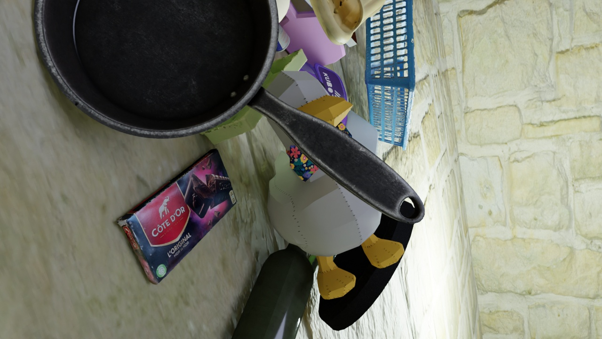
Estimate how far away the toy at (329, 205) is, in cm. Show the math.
Edge pixels: (291, 71), (344, 296)
Actual size ≈ 27.5 cm
Apparent size = √((344 - 291)² + (296 - 71)²) = 231 px
Focal length ≈ 430 px
Depth = focal length × actual size / apparent size = 430 × 27.5 / 231 = 51.2 cm
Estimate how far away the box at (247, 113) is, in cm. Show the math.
Edge pixels: (214, 144), (304, 54)
Actual size ≈ 15.8 cm
Apparent size = √((304 - 214)² + (144 - 54)²) = 127 px
Depth = focal length × actual size / apparent size = 430 × 15.8 / 127 = 53.5 cm
